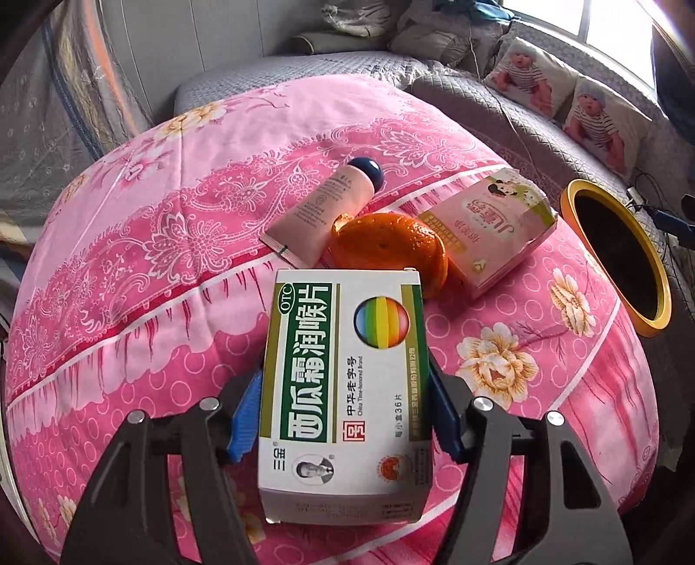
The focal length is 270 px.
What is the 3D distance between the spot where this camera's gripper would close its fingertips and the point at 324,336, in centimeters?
3.0

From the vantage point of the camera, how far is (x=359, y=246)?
0.476ft

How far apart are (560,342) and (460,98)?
3.229 ft

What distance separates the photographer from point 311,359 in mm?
100

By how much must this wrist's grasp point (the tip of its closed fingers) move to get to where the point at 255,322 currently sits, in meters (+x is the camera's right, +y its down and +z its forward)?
(-0.053, -0.012, 0.016)

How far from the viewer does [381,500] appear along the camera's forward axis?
0.239 feet

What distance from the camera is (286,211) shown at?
0.20 m

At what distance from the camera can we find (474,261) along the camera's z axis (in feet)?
0.47

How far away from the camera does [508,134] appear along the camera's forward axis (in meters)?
0.66

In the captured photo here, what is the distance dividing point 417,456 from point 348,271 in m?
0.08

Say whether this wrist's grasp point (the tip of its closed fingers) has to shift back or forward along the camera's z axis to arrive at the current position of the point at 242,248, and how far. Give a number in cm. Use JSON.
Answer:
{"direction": "forward", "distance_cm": 4.9}

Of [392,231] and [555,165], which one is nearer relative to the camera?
[392,231]

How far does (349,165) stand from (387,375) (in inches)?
6.03

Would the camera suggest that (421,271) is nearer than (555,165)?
Yes

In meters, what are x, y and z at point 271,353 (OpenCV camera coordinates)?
(-0.030, 0.028, 0.102)

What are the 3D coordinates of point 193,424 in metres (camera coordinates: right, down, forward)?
(-0.046, 0.043, 0.062)

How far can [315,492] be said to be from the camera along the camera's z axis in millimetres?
72

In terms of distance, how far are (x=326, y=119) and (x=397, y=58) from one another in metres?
1.34

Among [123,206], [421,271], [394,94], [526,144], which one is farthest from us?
[526,144]

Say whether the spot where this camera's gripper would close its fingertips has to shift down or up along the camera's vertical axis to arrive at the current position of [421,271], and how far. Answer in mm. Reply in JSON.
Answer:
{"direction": "up", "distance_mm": 40}

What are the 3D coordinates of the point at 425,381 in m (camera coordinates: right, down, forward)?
(0.030, 0.038, 0.095)

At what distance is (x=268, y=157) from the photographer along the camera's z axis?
235 mm

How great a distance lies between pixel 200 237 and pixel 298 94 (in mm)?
288

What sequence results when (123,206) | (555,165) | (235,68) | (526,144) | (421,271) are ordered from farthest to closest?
(235,68)
(526,144)
(555,165)
(123,206)
(421,271)

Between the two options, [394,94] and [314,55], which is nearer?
[394,94]

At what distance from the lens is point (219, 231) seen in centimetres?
18.9

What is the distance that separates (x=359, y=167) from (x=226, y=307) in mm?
135
